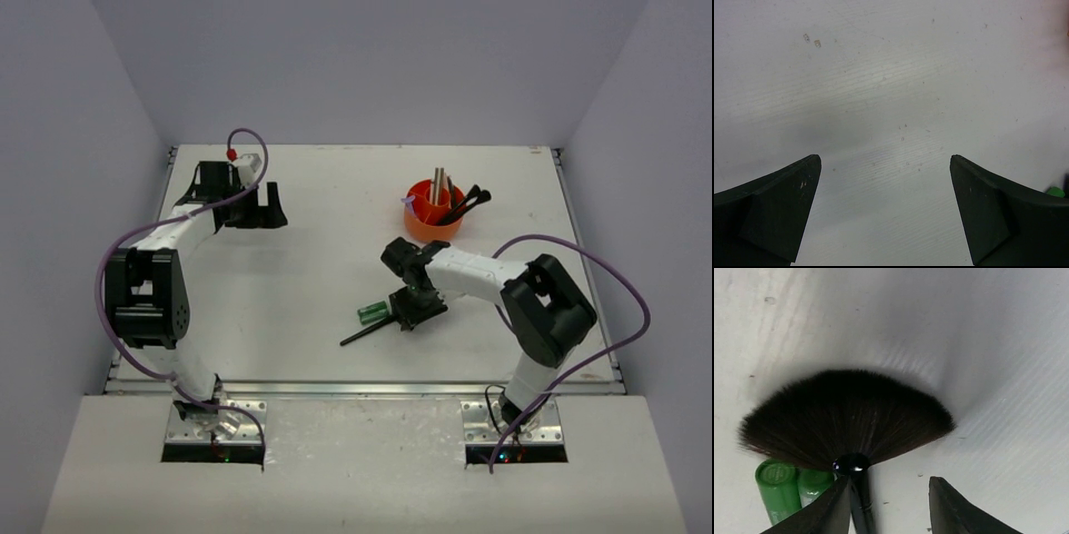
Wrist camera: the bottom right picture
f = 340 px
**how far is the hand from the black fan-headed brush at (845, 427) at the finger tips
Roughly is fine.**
4 cm

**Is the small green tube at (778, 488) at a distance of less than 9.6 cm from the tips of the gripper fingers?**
yes

